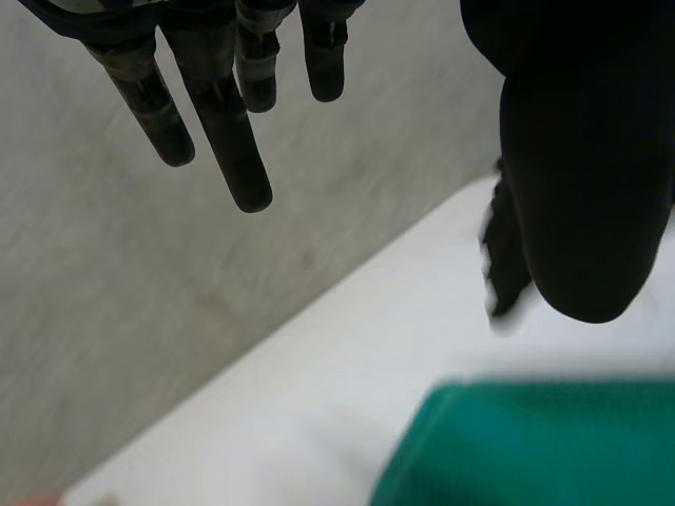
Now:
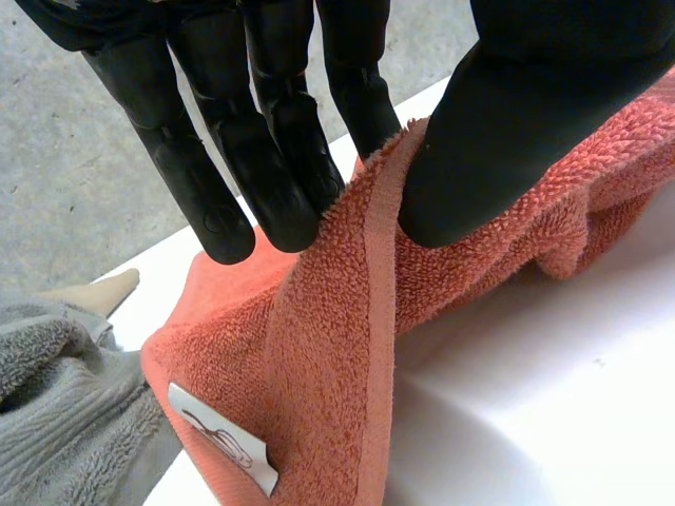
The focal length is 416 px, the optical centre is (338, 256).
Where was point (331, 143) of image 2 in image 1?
[325, 295]
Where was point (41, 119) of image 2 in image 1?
[33, 325]
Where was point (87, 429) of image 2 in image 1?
out of view
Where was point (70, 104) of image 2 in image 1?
[61, 306]
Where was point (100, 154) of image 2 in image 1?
[91, 348]
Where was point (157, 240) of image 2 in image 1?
[150, 425]
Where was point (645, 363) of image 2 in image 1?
out of view
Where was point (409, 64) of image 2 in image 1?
[397, 203]
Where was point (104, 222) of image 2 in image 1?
[95, 416]
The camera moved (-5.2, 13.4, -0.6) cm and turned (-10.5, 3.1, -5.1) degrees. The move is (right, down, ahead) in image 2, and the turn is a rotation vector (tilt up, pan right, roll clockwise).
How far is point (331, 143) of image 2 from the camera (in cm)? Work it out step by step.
In image 1: (325, 295)
Lens distortion: small
With the camera's turn undone = (325, 295) rotated by (10.5, -3.1, 5.1) degrees = (302, 216)
Disparity in y = 216 - 143 = 73 px
Pixels from centre = 216 - 256 = -40 px
Depth = (focal length × move down - pixels from centre × move ahead) / disparity = (416 × 13.4 - (-40) × (-0.6)) / 73 = (5574.4 - 24) / 73 = 5550.4 / 73 = 76.0 cm
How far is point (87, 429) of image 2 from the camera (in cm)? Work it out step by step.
In image 1: out of view, so can't triangulate
Depth ≈ 19.2 cm
